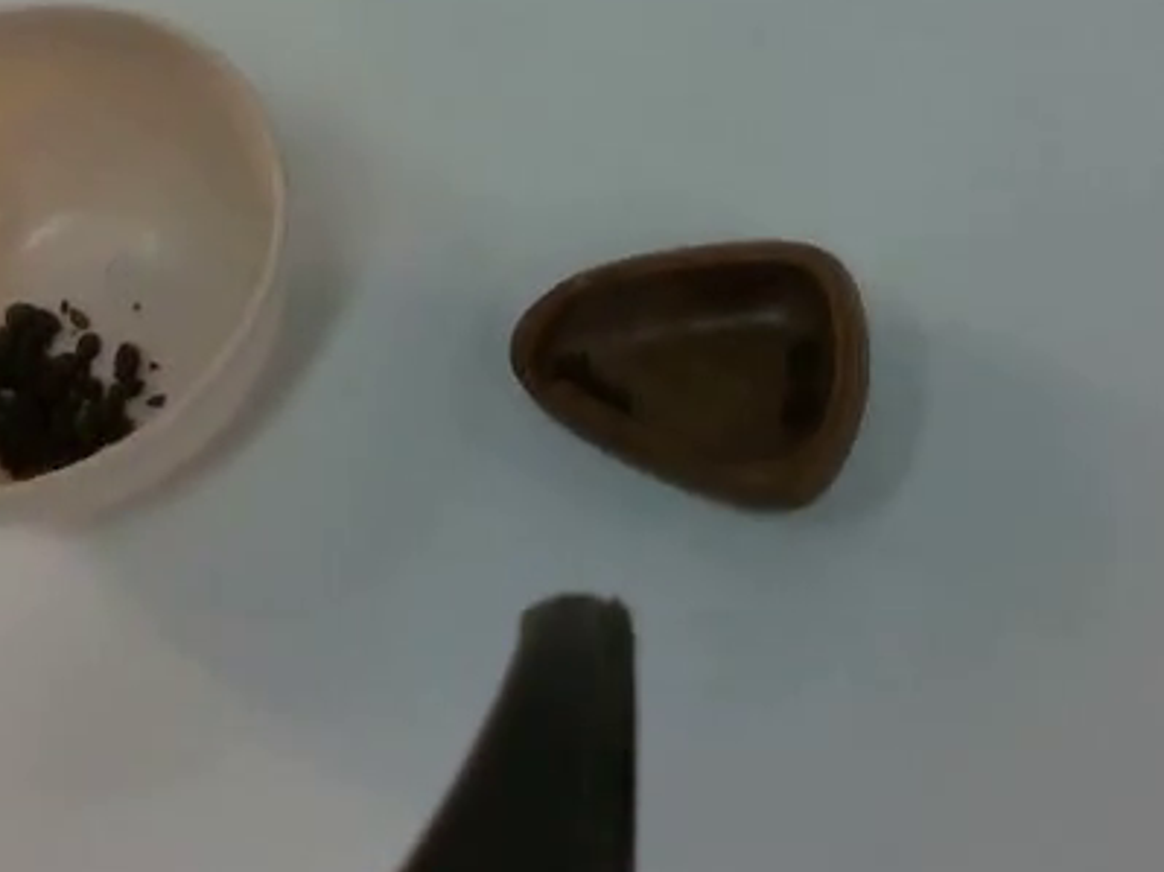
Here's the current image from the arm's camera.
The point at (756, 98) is 0cm above the table.
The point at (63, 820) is 0cm above the table.
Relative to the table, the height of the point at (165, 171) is 2cm.
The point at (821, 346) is 2cm above the table.
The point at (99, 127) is 3cm above the table.
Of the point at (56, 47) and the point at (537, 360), the point at (537, 360) is lower.
